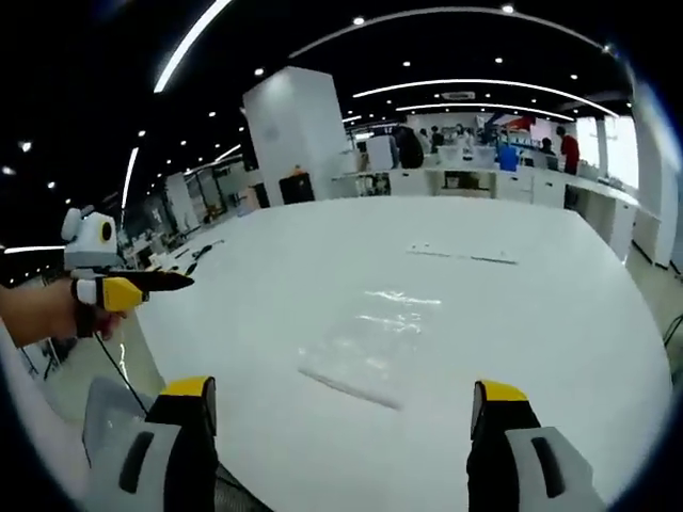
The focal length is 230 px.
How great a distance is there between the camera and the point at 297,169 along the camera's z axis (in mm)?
2628

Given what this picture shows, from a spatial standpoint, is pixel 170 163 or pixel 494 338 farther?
pixel 170 163

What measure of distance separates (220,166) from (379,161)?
5.43m

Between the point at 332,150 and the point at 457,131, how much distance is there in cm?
475.1

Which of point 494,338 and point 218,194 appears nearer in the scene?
point 494,338

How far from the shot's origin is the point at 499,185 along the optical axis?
1.71 meters

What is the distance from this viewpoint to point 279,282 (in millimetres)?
554

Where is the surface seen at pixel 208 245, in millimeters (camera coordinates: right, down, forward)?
(-735, -155, 1073)

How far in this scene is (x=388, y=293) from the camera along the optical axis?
1.395 feet

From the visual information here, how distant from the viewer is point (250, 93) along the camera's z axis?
236.5cm

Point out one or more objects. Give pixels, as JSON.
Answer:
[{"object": "clear zip bag", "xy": [368, 345]}, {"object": "white table", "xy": [555, 309]}]

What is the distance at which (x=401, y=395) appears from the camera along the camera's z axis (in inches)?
9.54

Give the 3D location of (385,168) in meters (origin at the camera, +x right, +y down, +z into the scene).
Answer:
(0.486, -1.210, 2.334)

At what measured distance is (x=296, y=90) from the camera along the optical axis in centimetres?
212.4

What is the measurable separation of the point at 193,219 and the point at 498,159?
22.295ft

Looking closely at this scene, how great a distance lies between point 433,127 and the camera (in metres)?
5.21

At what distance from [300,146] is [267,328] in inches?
108.34

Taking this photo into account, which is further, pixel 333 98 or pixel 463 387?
pixel 333 98
